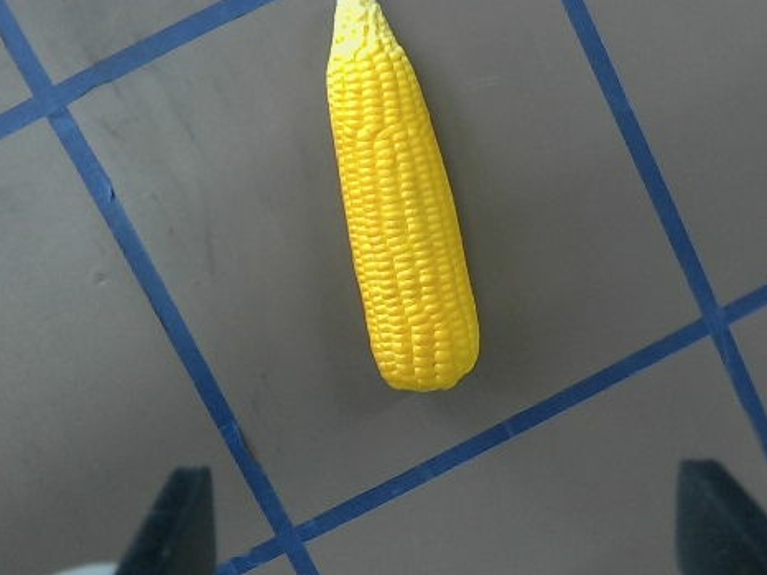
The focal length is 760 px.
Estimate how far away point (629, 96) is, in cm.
36.7
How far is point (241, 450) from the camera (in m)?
0.370
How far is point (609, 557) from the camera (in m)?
0.390
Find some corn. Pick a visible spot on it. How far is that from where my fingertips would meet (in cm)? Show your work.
Where the fingertips would meet: at (438, 482), depth ≈ 16.0 cm
Corn: at (410, 264), depth ≈ 31.9 cm
Forward = object depth − fingertip depth = 31.9 − 16.0 = 15.9 cm
Right of the fingertips ≈ 0.0 cm
Down from the fingertips ≈ -3.3 cm
Straight-line distance = √(forward² + right² + down²) = √(15.9² + 0.0² + (-3.3)²) = 16.2 cm
